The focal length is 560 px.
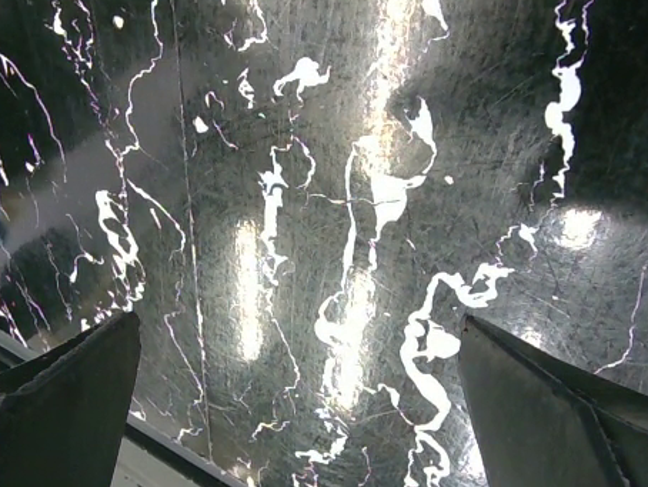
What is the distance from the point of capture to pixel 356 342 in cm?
23.7

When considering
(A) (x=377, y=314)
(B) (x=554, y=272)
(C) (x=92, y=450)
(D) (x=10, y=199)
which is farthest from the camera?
(D) (x=10, y=199)

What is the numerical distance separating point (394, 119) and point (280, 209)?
0.064 meters

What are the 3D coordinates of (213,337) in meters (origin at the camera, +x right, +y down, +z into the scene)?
(-0.058, 0.050, 0.292)

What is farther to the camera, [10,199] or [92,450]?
[10,199]

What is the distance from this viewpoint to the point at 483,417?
12.9 cm

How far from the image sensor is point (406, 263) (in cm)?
20.1

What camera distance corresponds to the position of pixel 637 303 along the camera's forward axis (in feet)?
0.544

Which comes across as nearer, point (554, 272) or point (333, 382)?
point (554, 272)

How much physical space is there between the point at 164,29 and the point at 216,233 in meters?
0.086

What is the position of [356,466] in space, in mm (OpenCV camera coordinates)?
(17, 116, 289)

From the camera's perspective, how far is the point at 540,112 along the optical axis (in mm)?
152

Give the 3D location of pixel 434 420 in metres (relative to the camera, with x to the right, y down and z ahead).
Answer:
(0.047, 0.075, 0.238)

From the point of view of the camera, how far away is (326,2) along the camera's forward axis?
0.165 meters

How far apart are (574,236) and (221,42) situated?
12.9cm

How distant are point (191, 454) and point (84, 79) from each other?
0.268 metres

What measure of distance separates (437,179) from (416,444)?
0.444ft

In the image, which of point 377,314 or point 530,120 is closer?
point 530,120

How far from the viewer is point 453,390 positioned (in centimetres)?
22.3

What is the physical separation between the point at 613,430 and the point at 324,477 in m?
0.260

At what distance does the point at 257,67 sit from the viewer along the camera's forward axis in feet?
0.621

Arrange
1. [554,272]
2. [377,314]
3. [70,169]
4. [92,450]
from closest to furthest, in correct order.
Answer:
[92,450] → [554,272] → [377,314] → [70,169]

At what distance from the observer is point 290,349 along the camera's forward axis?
0.863ft
